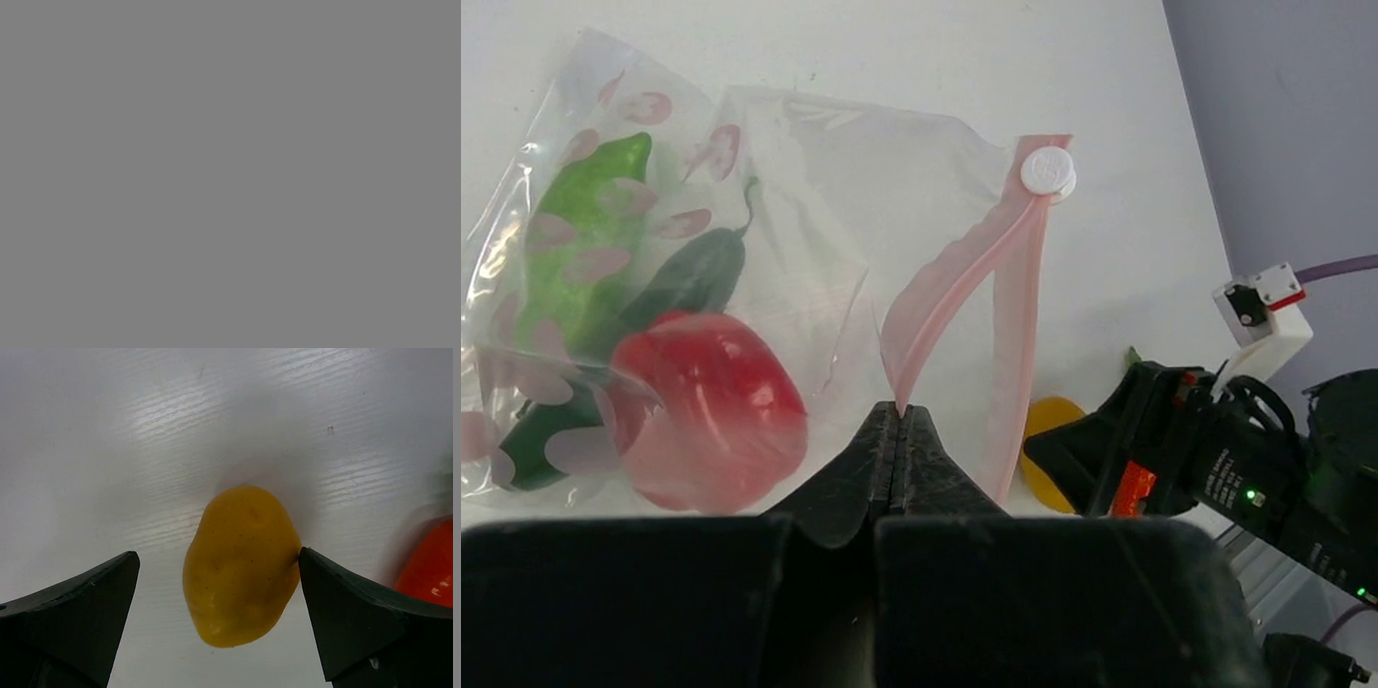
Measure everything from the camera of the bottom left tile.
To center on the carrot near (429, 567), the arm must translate right.
